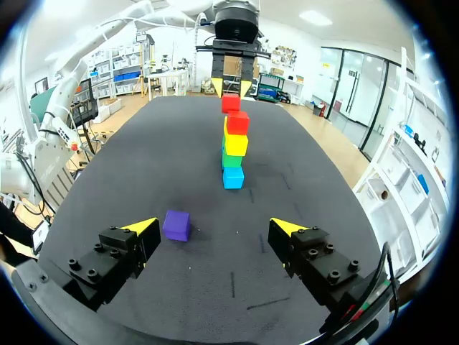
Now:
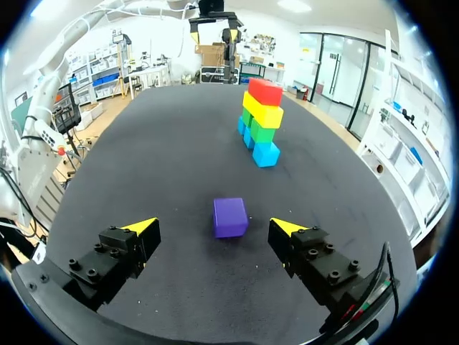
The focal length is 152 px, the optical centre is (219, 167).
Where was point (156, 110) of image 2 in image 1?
[158, 122]
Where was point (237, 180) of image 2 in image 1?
[200, 196]
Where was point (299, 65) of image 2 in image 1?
[318, 80]
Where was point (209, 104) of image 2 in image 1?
[206, 121]
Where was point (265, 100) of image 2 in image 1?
[232, 130]
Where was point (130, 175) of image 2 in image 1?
[122, 180]
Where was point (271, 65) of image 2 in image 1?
[291, 78]
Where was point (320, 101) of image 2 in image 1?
[336, 119]
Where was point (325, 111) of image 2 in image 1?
[341, 129]
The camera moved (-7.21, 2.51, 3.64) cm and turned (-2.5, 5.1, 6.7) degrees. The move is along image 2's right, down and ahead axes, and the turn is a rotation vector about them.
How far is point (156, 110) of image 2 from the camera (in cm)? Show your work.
Match in image 1: (158, 122)
Lens distortion: too large to triangulate
Estimated depth ≈ 38.7 cm
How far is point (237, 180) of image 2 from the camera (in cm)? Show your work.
Match in image 1: (200, 196)
Lens distortion: small
Corrected for the turn = (200, 196) rotated by (2.5, -5.1, -6.7) degrees = (189, 192)
Parallax in x = 189 − 237 = -48 px
Pixels from centre = 189 − 219 = -30 px
Depth = (focal length × move right − pixels from centre × move ahead) / parallax = (152 × (-7.21) − (-30) × 3.64) / (-48) = (-1095.92 − (-109.2)) / (-48) = -986.72 / (-48) = 20.6 cm
